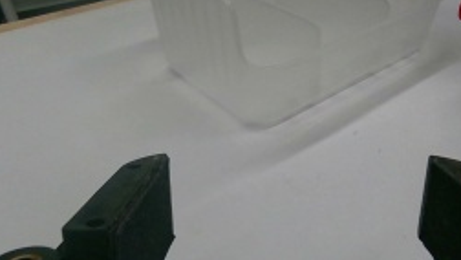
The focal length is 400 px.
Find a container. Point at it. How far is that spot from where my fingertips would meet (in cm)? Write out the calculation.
Where the fingertips would meet: at (292, 185), depth: about 11.4 cm
Container: at (291, 15), depth: about 27.4 cm
Forward = object depth - fingertip depth = 27.4 - 11.4 = 16.0 cm
Right of the fingertips: about 1.4 cm
Down from the fingertips: about -10.7 cm
Distance = sqrt(forward^2 + right^2 + down^2) = sqrt(16.0^2 + 1.4^2 + (-10.7)^2) = 19.3 cm
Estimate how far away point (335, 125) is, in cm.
28.5
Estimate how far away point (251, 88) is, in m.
0.253
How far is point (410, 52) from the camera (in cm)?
35.9
